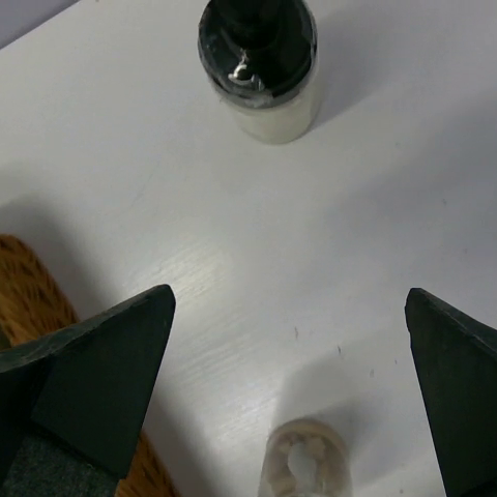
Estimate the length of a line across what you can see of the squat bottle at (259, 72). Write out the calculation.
True size ≈ 5.5 cm
Opposite edges: (206, 72), (317, 72)
Apparent size = 317 - 206 = 111 px
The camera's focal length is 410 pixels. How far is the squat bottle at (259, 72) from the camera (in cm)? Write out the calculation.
Depth = focal length · true size / apparent size = 410 · 5.5 / 111 = 20.3 cm
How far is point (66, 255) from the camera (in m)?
0.310
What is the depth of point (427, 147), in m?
0.299
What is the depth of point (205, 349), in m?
0.312
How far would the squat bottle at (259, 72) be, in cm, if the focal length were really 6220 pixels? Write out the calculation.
Depth = focal length · true size / apparent size = 6220 · 5.5 / 111 = 308.2 cm
